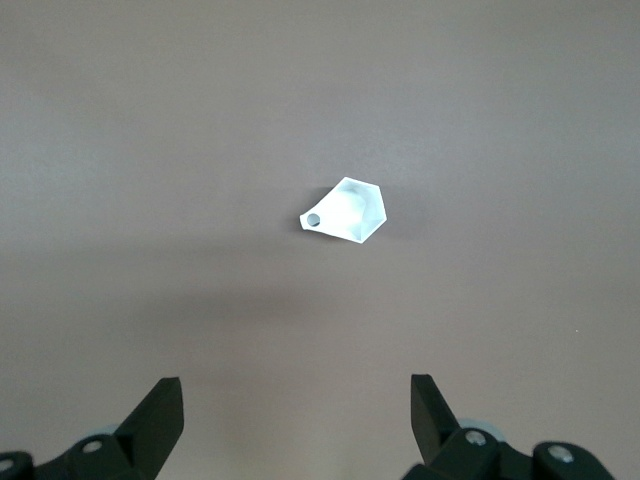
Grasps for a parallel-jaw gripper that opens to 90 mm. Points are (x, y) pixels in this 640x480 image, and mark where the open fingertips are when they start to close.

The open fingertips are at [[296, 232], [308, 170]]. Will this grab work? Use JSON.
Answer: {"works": false, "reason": "slips"}

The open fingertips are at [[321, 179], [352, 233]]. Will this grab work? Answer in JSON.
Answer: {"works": false, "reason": "finger_hits_object"}

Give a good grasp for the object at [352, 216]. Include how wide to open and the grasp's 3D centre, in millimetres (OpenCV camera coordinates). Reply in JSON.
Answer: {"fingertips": [[332, 237], [341, 175]], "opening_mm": 90, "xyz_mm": [21, -50, 557]}

